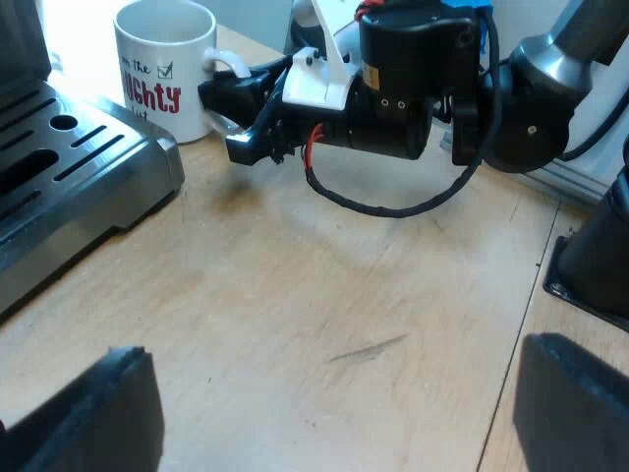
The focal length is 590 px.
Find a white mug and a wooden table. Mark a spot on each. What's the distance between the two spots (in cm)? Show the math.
White mug: pixel (162, 69), depth ≈ 46.4 cm
Wooden table: pixel (344, 305), depth ≈ 44.5 cm
Gap across the image ≈ 22.9 cm
Depth gap = 46.4 − 44.5 = 1.9 cm
Straight-line distance = √(gap across the image² + depth gap²) = √(22.9² + 1.9²) = 23.0 cm
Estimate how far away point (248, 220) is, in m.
0.484
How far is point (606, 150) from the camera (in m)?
0.576
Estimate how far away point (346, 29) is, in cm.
38.7
